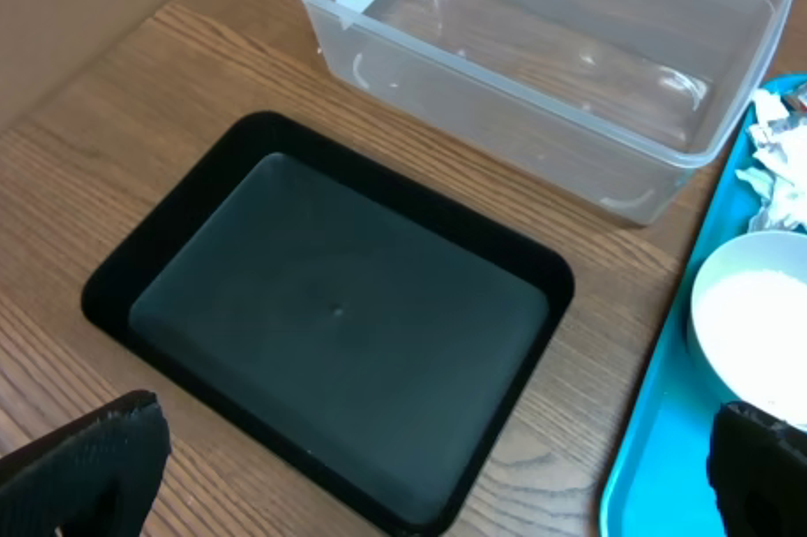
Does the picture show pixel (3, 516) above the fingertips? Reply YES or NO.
NO.
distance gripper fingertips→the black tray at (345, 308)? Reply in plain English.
30.3 cm away.
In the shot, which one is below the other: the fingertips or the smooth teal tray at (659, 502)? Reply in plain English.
The smooth teal tray at (659, 502) appears below the fingertips in the shot.
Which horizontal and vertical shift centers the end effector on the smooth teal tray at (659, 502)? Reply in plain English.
Just 12.6 cm to the right and 21.6 cm down.
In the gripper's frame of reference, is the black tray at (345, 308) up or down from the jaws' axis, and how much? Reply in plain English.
The up/down move of the end effector in its own frame that lines it up with the black tray at (345, 308) is 15.3 cm down.
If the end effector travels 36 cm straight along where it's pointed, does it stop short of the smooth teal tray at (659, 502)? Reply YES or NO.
NO
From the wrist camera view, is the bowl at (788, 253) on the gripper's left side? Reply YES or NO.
NO
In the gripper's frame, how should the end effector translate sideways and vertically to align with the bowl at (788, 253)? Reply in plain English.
In the gripper frame, pointing the fingers straight at the bowl at (788, 253) calls for a shift of 22.0 cm to the right and 10.5 cm down.
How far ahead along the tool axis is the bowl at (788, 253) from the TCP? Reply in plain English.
Looks like 24.4 cm.
